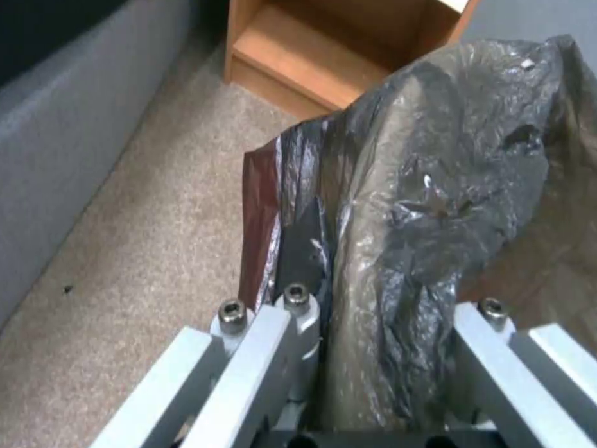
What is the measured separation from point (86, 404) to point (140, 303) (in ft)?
0.331

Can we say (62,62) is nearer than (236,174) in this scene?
Yes

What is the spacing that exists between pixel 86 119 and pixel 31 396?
0.239 metres

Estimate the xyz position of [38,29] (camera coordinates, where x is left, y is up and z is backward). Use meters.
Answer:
(0.243, 0.136, -0.294)

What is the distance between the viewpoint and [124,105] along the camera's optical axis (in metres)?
0.462

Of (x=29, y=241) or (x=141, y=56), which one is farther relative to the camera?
(x=141, y=56)

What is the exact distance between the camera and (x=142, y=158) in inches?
20.19

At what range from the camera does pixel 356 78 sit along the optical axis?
0.701 metres

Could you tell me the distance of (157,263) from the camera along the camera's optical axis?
0.440 metres

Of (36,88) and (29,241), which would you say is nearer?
(36,88)

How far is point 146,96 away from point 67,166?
0.658 ft

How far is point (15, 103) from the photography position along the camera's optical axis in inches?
11.17

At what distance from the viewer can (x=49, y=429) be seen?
325mm

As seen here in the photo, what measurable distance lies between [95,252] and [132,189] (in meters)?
0.093

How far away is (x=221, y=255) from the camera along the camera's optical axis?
0.474 m

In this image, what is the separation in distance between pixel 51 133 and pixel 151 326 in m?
0.197

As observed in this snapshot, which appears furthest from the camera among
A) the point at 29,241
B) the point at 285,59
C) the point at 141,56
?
the point at 285,59

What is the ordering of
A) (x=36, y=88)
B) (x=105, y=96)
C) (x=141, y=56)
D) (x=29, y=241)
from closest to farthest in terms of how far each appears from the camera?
(x=36, y=88), (x=29, y=241), (x=105, y=96), (x=141, y=56)

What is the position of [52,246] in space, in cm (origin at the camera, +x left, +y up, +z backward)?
(30.6, -2.1, -39.1)

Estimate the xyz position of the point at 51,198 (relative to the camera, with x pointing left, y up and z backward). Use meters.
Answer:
(0.281, 0.022, -0.356)

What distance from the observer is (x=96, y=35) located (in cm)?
35.9

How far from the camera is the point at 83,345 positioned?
368 millimetres

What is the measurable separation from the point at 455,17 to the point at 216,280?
1.680 feet
